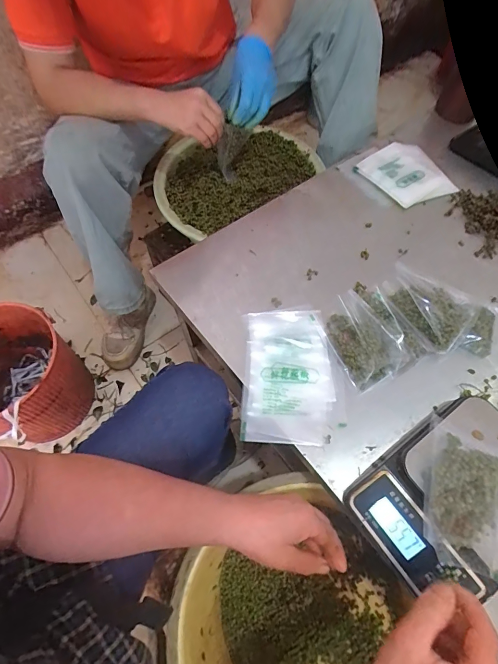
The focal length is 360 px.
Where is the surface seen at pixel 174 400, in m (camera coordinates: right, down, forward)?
(-0.088, 0.080, 0.422)

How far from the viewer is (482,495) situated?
35.7 centimetres

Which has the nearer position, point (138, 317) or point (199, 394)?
point (199, 394)

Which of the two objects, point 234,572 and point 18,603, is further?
point 234,572

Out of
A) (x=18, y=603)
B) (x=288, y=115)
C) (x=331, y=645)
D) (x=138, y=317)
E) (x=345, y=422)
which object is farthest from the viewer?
(x=288, y=115)

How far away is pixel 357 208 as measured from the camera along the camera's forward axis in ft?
2.188

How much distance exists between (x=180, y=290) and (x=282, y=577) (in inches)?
19.19

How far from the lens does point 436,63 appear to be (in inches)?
70.72

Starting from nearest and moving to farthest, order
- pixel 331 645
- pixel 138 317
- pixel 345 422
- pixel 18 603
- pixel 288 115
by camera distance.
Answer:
pixel 18 603
pixel 345 422
pixel 331 645
pixel 138 317
pixel 288 115

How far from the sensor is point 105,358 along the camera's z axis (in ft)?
3.248

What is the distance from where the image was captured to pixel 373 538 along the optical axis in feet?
1.336

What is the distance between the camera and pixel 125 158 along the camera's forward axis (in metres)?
0.765

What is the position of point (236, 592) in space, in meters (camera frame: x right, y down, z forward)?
(-0.021, 0.422, 0.582)

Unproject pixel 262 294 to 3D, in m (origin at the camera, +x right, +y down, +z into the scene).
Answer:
(0.021, -0.058, 0.564)

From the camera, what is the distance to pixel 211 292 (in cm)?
56.6

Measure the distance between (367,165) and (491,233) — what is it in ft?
0.865

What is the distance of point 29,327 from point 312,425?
0.750 metres

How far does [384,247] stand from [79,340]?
0.865m

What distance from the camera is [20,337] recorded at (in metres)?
0.936

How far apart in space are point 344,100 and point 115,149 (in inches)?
21.81

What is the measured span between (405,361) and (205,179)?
57.3cm

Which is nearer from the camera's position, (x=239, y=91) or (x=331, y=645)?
(x=331, y=645)

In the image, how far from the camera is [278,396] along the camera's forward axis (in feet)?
1.579
